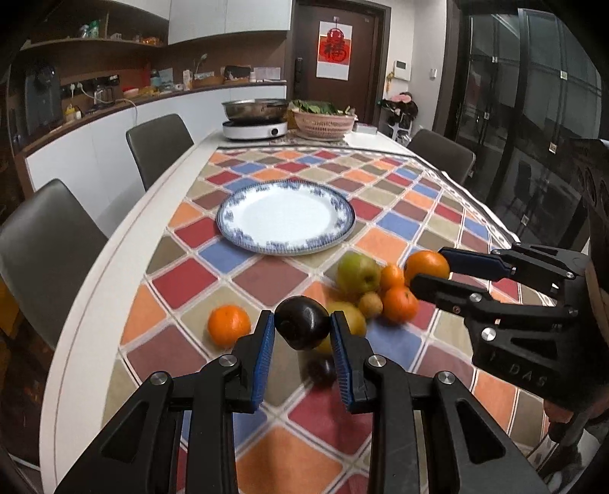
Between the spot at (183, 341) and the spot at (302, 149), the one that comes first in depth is the spot at (183, 341).
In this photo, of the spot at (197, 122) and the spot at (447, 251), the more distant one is the spot at (197, 122).
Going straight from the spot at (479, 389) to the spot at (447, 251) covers sixteen centimetres.
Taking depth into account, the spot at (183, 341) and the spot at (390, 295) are twenty-one centimetres apart.
